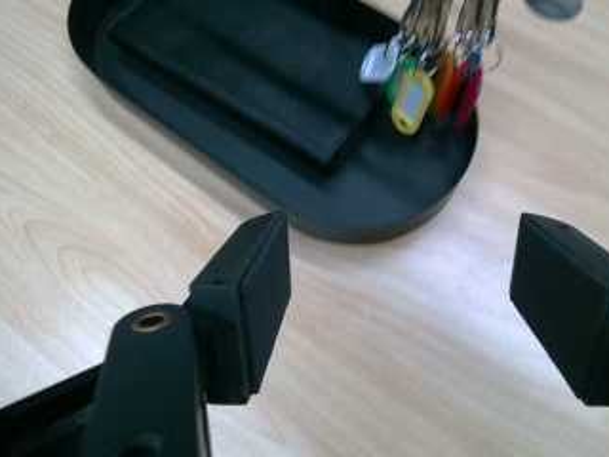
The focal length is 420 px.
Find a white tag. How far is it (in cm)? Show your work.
Location: (379, 65)
Edges: (369, 83), (390, 42)
Span in the image = sqrt((390 - 369)**2 + (83 - 42)**2) = 46 px
Real span ~ 2.9 cm
Distance from the camera = focal length * real span / span in the image = 420 * 2.9 / 46 = 26.5 cm
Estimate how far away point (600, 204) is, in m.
0.272
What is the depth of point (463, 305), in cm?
24.3
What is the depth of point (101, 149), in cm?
27.1
